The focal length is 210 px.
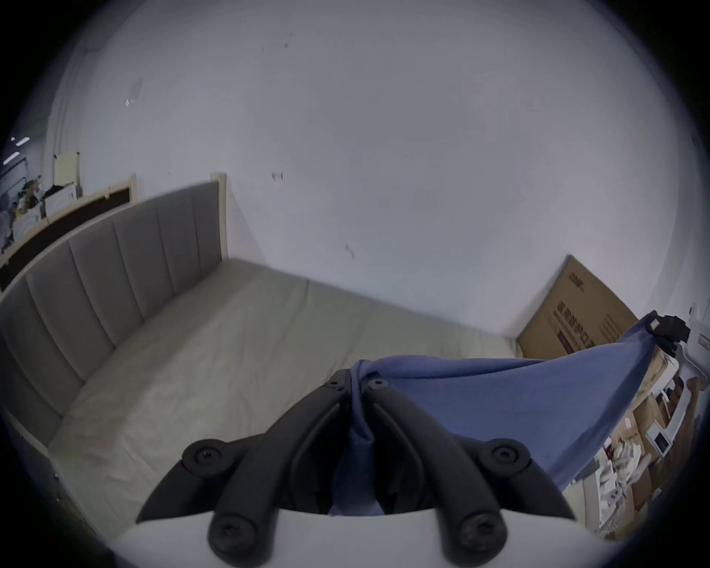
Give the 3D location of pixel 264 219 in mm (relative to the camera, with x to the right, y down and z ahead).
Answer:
(-370, -268, 783)

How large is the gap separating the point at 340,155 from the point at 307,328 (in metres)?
0.582

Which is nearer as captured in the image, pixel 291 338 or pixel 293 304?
pixel 291 338

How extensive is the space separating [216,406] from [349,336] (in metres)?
0.437

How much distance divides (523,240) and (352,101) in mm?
794

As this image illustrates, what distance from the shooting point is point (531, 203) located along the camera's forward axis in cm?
56.1

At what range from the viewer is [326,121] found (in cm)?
56.3

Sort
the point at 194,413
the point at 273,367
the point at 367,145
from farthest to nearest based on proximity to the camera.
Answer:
the point at 367,145 > the point at 273,367 > the point at 194,413

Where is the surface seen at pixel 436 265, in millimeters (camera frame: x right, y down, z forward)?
(311, -74, 763)

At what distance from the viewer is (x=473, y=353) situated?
27.87 inches

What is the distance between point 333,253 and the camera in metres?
0.812

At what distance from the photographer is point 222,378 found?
0.425 m

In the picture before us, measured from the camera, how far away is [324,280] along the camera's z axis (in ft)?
2.880

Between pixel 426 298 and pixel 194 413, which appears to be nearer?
pixel 194 413

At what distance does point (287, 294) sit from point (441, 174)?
69.0cm

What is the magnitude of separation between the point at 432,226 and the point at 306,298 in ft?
1.721

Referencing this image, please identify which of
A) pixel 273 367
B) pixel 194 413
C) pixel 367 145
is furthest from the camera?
pixel 367 145

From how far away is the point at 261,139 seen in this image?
61.4 cm

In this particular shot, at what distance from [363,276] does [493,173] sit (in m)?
0.627

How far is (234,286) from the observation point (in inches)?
28.50

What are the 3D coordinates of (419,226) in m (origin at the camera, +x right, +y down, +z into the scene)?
(0.225, -0.208, 0.702)

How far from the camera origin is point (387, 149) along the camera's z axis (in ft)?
1.932

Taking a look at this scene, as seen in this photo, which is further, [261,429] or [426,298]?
[426,298]
